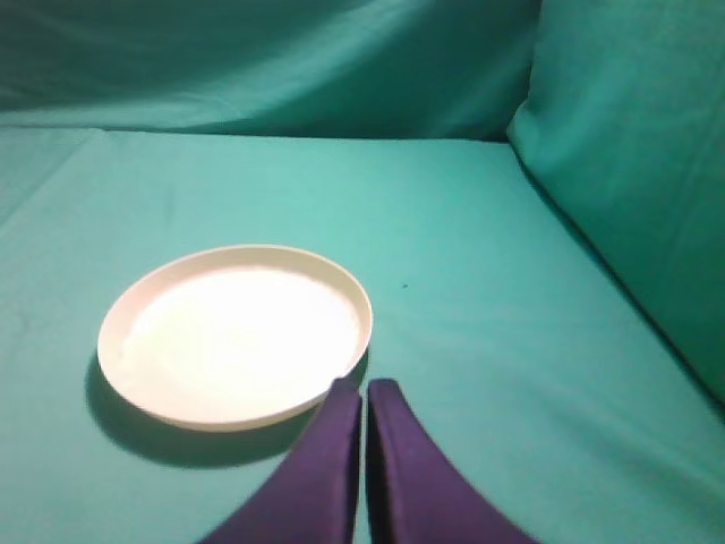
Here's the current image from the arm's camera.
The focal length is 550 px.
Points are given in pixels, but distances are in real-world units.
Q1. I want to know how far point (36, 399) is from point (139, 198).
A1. 26.7 cm.

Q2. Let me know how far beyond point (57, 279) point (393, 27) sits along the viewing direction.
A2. 20.3 cm.

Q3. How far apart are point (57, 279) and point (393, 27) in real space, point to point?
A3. 45.2 cm.

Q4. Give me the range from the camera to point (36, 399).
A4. 35.1 cm.

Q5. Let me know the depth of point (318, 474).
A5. 7.9 cm.

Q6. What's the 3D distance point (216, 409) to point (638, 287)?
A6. 32.8 cm.

